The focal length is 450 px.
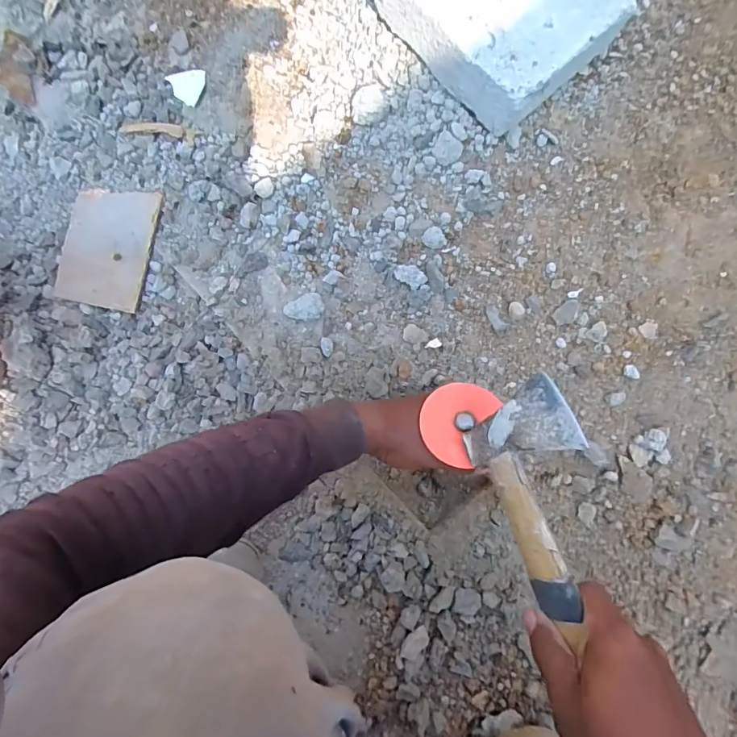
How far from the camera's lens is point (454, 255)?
0.547 m

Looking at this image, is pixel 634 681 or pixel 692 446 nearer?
pixel 634 681

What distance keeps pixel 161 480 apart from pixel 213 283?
337 millimetres

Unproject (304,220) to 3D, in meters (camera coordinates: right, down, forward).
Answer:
(-0.082, -0.190, 0.579)

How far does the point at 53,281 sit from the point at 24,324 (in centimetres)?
7.3

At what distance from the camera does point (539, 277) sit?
535 mm

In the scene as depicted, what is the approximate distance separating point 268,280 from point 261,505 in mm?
316

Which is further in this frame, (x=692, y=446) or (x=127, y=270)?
(x=127, y=270)

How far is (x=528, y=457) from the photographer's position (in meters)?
0.538

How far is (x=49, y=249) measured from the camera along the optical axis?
0.586 m

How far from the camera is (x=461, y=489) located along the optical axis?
0.592 meters

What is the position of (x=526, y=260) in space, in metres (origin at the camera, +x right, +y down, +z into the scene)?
(0.188, -0.128, 0.536)

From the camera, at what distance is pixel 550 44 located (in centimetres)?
46.0

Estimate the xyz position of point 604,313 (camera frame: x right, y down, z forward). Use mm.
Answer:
(279, -65, 533)

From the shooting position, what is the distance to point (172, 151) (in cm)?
59.0

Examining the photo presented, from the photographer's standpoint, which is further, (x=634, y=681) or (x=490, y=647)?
(x=490, y=647)

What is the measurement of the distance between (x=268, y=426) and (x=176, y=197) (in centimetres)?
37.7

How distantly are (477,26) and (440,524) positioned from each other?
555 mm

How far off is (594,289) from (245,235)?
435 mm

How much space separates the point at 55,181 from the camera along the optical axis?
1.924 feet

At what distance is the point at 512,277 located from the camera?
53.8 cm
